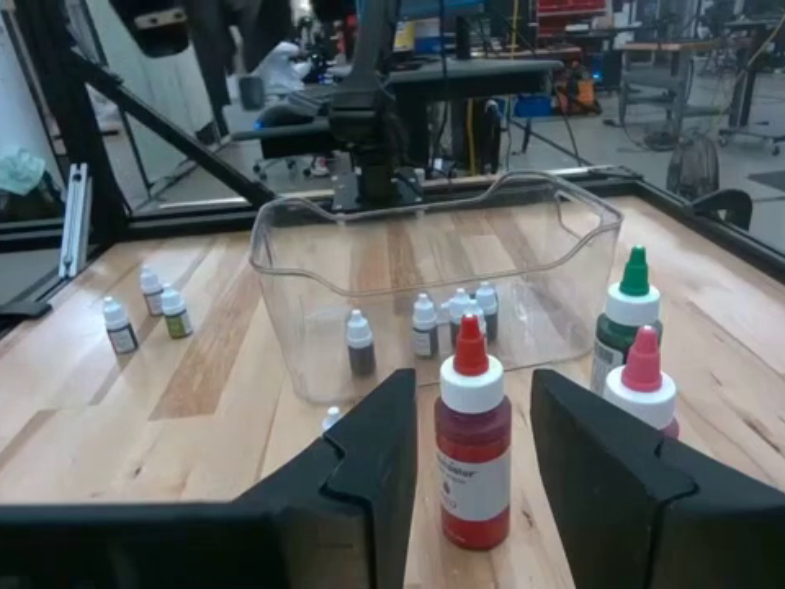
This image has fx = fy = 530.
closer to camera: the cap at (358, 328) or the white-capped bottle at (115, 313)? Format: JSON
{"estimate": "cap"}
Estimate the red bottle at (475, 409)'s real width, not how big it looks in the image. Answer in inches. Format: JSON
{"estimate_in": 1.3}
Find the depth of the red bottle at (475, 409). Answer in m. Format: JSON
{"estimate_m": 0.220}
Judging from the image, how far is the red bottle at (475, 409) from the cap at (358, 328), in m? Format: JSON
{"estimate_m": 0.119}
